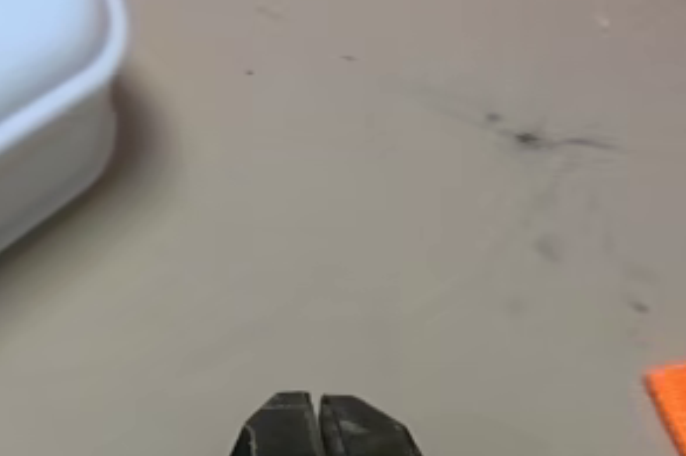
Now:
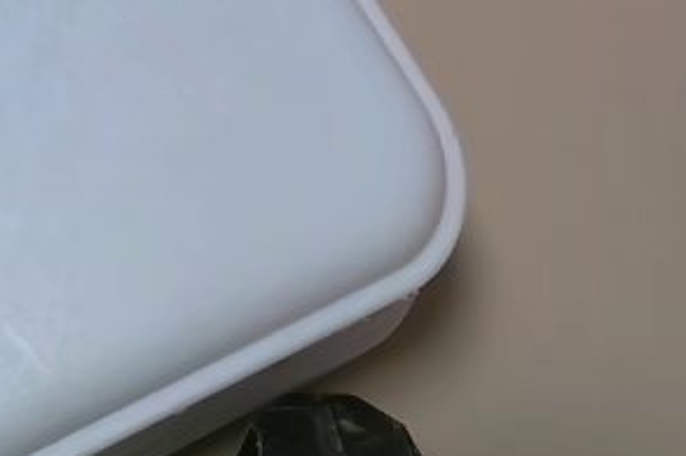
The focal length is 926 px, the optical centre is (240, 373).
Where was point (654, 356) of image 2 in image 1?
[252, 116]
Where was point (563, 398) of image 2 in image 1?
[189, 158]
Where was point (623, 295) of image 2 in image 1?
[216, 78]
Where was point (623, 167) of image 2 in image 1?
out of view
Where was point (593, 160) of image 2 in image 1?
out of view
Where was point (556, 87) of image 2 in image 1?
out of view
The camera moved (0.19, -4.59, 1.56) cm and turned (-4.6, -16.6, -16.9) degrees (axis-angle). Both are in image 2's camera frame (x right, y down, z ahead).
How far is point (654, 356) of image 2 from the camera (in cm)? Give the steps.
Same point in image 1: (252, 116)
Lens distortion: small
With the camera's turn undone = (252, 116) rotated by (4.6, 16.6, 16.9) degrees = (624, 74)
Disparity in y = 74 − 356 = -282 px
Pixels from centre = 74 − 373 = -299 px
Depth = (focal length × move down − pixels from centre × move ahead) ÷ disparity = (926 × (-4.59) − (-299) × 1.56) ÷ (-282) = (-4250.34 − (-466.44)) ÷ (-282) = -3783.9 ÷ (-282) = 13.4 cm
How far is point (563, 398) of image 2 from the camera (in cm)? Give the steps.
Same point in image 1: (189, 158)
Lens distortion: small
With the camera's turn undone = (189, 158) rotated by (4.6, 16.6, 16.9) degrees = (541, 104)
Disparity in y = 104 − 398 = -294 px
Pixels from centre = 104 − 373 = -269 px
Depth = (focal length × move down − pixels from centre × move ahead) ÷ disparity = (926 × (-4.59) − (-269) × 1.56) ÷ (-294) = (-4250.34 − (-419.64)) ÷ (-294) = -3830.7 ÷ (-294) = 13.0 cm
